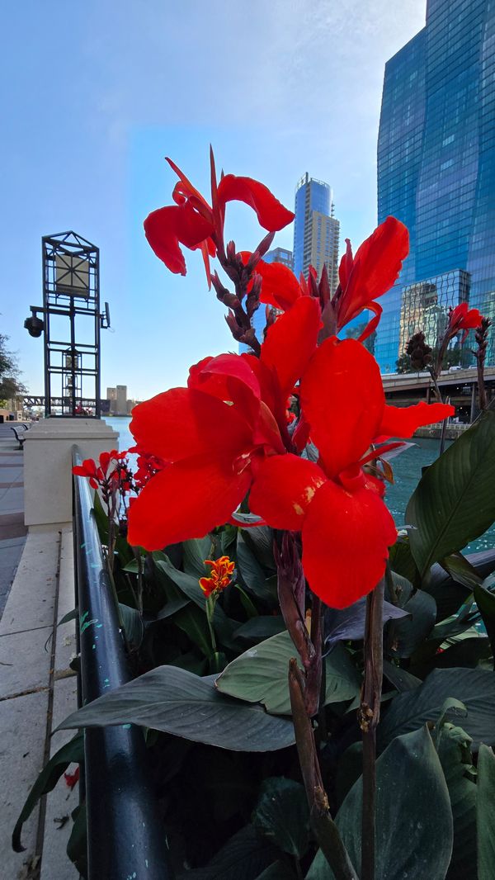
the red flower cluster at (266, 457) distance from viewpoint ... 0.268 m
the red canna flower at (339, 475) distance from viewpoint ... 0.250 m
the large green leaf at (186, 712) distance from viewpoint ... 0.420 m
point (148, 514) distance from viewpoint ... 0.240 m
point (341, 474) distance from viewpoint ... 0.249 m
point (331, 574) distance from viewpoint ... 0.221 m
